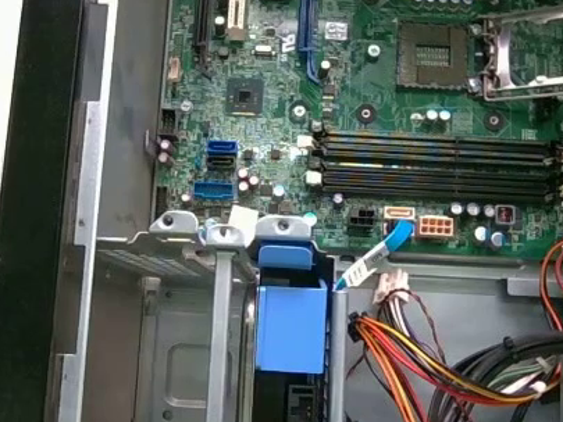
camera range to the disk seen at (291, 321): 0.170m
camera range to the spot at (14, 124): 0.165m
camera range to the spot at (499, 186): 0.318m
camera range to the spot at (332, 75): 0.339m
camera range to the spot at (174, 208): 0.322m
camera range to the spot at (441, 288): 0.319m
